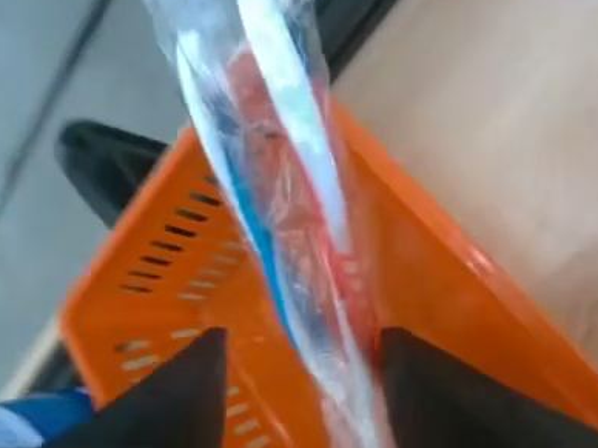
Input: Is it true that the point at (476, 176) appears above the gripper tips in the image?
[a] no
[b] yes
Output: [b] yes
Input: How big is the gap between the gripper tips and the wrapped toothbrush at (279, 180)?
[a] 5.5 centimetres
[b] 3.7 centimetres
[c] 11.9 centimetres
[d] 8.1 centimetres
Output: [b] 3.7 centimetres
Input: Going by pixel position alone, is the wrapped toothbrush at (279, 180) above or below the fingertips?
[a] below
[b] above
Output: [b] above
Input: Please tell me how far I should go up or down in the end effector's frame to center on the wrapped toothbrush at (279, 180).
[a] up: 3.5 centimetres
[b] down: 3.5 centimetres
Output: [a] up: 3.5 centimetres
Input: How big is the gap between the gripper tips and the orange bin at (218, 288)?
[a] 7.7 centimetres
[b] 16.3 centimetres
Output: [a] 7.7 centimetres
